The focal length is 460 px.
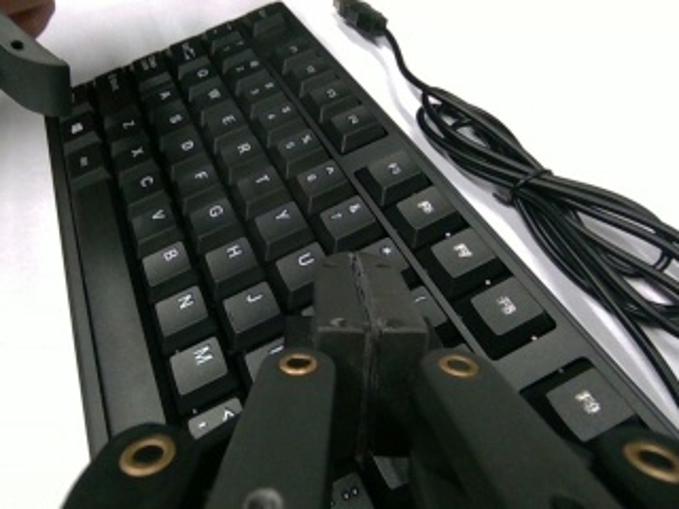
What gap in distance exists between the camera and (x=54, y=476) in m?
0.127

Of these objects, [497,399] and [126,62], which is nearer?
[497,399]

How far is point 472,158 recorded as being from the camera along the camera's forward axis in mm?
168

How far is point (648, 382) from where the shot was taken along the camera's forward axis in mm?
128

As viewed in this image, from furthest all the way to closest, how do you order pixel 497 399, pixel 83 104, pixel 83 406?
pixel 83 104, pixel 83 406, pixel 497 399

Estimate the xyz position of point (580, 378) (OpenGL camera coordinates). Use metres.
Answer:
(0.055, -0.028, -0.109)

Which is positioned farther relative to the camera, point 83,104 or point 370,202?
point 83,104

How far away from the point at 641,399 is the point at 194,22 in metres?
0.273

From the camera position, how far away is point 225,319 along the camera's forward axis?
131mm

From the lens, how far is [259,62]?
198mm

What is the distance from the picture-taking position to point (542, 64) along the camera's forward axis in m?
0.208

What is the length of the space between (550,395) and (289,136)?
0.116 m

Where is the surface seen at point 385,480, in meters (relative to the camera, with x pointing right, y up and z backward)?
(0.008, -0.042, -0.086)

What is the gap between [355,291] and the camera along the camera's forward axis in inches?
3.46

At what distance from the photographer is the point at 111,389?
12.4 cm

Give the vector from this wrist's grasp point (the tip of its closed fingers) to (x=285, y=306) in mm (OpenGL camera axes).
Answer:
(-16, -7, -22)

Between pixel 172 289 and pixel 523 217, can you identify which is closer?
pixel 172 289

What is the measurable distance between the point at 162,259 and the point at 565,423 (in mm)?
118

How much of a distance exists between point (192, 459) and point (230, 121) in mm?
148

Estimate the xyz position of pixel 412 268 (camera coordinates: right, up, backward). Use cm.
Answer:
(2.0, -0.4, -13.3)

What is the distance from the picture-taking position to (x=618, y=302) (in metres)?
0.136

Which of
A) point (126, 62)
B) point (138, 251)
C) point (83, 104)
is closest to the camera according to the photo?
point (138, 251)

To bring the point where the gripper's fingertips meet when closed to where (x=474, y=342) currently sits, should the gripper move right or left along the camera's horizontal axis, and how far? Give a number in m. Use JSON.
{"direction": "right", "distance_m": 0.034}

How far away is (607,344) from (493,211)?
2.19 inches

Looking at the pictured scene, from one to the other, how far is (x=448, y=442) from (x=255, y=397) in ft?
0.086

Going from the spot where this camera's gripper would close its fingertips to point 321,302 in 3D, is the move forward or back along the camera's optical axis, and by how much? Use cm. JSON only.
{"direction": "back", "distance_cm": 2.9}

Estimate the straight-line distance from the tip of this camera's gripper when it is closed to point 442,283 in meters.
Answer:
0.033
